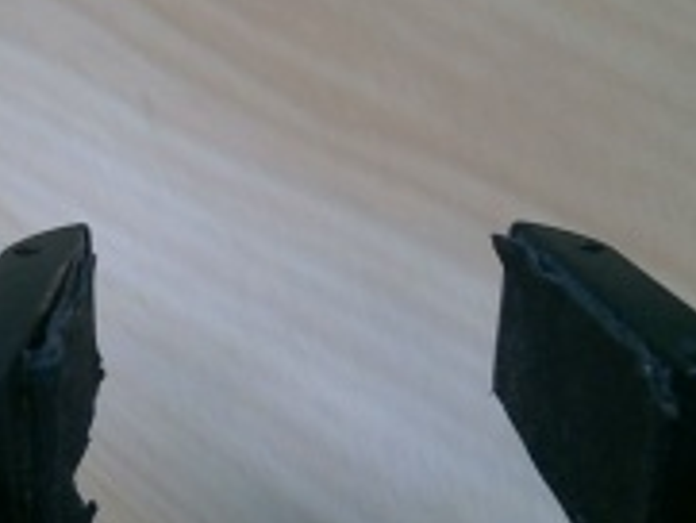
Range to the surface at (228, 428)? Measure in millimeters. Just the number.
143

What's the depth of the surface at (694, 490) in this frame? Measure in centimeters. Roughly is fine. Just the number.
7

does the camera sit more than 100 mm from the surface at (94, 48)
Yep

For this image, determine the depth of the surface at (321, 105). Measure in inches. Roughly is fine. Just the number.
7

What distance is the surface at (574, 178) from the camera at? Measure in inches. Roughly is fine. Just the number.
7

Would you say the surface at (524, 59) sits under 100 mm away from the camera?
Nope

